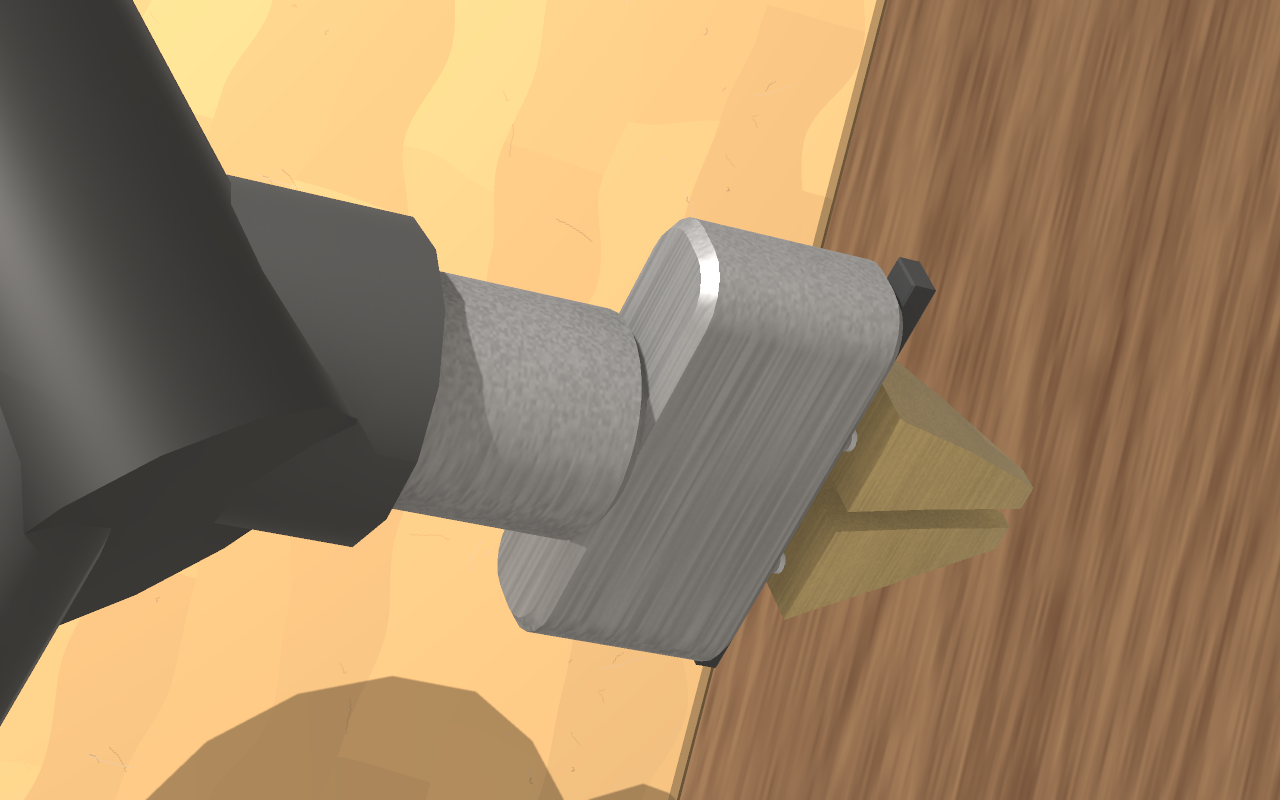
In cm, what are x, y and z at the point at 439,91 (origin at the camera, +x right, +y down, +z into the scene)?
(-5.1, -7.8, 89.7)

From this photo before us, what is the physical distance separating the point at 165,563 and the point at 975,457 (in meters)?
0.176

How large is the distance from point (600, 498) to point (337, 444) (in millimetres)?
64

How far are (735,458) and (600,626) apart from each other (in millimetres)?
49

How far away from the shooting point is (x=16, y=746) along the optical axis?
33.80 inches

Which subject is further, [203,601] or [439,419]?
[203,601]

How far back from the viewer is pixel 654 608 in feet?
2.458

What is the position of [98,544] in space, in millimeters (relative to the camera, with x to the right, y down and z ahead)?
(-99, 26, 650)

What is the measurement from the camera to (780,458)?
2.403ft

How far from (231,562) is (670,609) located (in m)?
0.159

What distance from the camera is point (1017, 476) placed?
772 mm

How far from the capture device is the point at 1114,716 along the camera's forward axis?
1.745m

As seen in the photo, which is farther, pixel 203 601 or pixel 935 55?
pixel 935 55

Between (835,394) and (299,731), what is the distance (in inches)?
7.81

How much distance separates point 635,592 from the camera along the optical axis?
745 millimetres

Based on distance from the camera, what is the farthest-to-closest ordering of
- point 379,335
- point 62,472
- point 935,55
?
point 935,55
point 379,335
point 62,472

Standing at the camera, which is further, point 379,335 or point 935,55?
point 935,55

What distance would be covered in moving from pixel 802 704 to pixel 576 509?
1.045 meters

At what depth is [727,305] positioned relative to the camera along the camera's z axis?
70.5 cm

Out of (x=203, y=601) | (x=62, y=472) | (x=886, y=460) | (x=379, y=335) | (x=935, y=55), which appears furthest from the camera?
(x=935, y=55)

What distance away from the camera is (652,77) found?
897 millimetres

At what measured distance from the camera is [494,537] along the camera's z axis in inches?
34.25

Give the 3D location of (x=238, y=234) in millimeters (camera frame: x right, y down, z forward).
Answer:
(-75, -31, 663)
